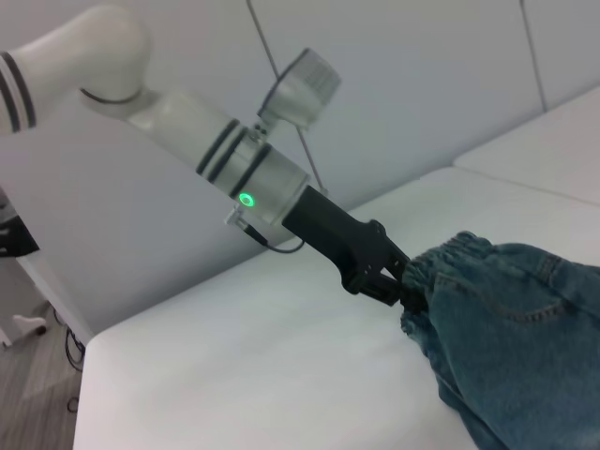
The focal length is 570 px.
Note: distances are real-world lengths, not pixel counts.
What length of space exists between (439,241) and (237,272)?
0.291 m

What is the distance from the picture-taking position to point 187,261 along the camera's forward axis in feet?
2.674

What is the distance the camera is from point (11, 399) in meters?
2.258

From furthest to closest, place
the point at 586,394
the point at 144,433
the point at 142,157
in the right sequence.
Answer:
the point at 142,157 → the point at 144,433 → the point at 586,394

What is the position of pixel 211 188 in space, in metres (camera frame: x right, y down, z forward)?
(-0.131, -0.052, 0.783)

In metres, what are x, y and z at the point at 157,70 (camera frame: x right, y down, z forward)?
(-0.184, -0.192, 0.705)

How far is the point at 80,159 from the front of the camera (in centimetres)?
72.4

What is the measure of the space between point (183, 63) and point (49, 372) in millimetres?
2035

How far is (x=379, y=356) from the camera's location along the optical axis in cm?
49.3

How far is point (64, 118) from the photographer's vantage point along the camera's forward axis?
2.298ft

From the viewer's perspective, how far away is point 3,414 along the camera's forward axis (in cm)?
216.9

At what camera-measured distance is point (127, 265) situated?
2.613 feet

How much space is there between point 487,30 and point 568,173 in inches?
10.30

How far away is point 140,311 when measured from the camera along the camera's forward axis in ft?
2.697

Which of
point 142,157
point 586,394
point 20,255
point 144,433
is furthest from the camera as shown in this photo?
point 20,255

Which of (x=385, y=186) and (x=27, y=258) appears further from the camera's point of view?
(x=27, y=258)

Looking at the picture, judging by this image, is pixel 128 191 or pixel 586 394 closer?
pixel 586 394

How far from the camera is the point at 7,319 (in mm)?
2723

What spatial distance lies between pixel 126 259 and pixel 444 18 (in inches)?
21.71

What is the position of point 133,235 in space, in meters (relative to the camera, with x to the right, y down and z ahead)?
(-0.236, 0.013, 0.781)

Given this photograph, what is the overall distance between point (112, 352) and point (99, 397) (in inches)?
3.94

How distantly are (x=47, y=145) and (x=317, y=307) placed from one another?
0.393m
